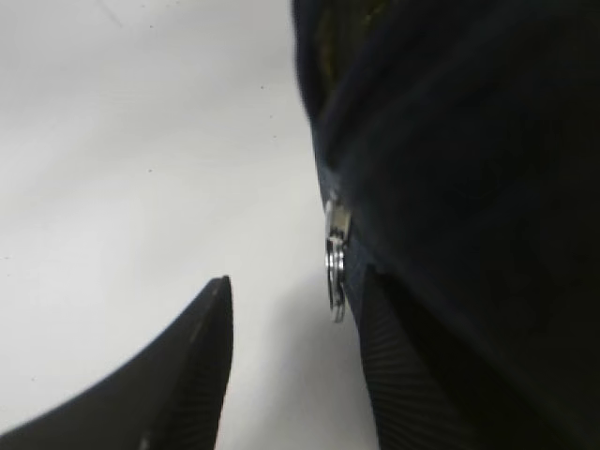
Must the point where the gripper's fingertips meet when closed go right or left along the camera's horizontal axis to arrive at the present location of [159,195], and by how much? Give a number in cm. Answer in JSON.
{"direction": "left", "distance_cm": 6.2}

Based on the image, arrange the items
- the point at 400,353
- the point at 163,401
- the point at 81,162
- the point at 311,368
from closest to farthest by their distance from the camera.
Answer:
the point at 163,401
the point at 400,353
the point at 311,368
the point at 81,162

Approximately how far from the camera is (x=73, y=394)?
0.559 ft

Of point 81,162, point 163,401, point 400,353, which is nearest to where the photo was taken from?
point 163,401

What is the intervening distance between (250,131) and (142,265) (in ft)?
0.26

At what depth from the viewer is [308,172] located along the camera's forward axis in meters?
0.20

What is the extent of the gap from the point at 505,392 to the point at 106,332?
15.5 cm

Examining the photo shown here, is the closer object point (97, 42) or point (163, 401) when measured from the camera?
point (163, 401)

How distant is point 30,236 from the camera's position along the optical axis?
0.20 m

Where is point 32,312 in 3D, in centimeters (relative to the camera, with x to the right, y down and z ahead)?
(-10.8, 4.2, 18.6)

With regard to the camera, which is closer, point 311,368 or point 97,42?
point 311,368

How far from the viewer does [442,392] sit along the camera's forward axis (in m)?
0.07

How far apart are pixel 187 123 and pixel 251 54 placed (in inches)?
2.01

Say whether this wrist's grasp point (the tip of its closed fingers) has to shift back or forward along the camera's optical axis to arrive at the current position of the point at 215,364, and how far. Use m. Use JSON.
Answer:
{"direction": "back", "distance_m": 0.024}

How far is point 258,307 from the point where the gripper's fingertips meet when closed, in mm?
60

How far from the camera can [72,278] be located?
19.2cm

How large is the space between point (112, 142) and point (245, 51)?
0.268ft

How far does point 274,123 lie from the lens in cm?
21.8

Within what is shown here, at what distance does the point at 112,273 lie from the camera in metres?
0.19

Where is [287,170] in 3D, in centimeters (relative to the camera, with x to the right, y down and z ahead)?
(-0.7, -1.7, 20.5)

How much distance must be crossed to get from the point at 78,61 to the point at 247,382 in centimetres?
19.6

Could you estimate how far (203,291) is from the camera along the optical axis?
10.7 centimetres

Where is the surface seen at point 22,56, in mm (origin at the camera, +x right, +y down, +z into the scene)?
(-156, -84, 259)

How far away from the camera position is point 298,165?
20.5 centimetres

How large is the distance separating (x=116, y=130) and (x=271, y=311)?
0.399 ft

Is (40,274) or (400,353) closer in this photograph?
(400,353)

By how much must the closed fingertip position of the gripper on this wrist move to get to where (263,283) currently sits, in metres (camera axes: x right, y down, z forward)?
(-0.014, 0.004, 0.061)
